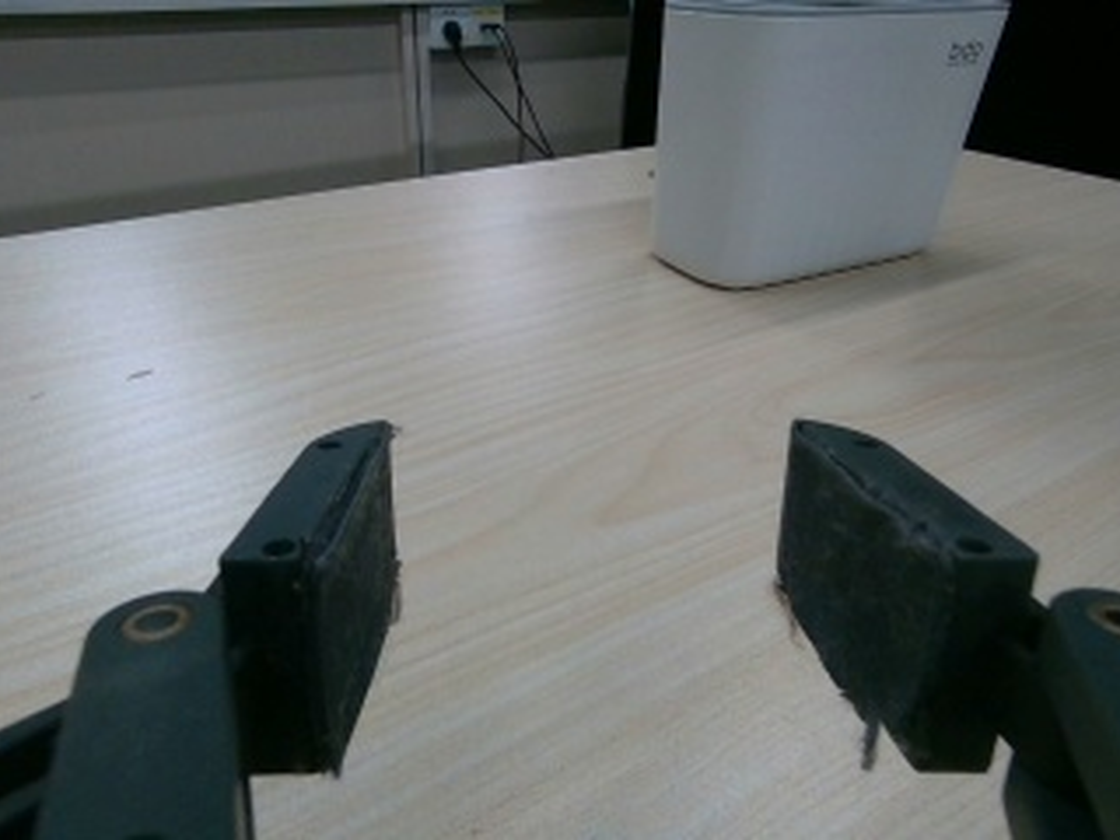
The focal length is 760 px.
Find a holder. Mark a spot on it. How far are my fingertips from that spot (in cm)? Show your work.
Where the fingertips would meet: at (592, 470), depth ≈ 11.4 cm
Holder: at (803, 159), depth ≈ 30.8 cm
Ahead = object depth - fingertip depth = 30.8 - 11.4 = 19.4 cm
Right of the fingertips ≈ 10.2 cm
Down from the fingertips ≈ -11.4 cm
Distance = sqrt(ahead^2 + right^2 + down^2) = sqrt(19.4^2 + 10.2^2 + (-11.4)^2) = 24.7 cm
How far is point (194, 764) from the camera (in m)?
0.053
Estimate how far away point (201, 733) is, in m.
0.056
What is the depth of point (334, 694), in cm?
7.6
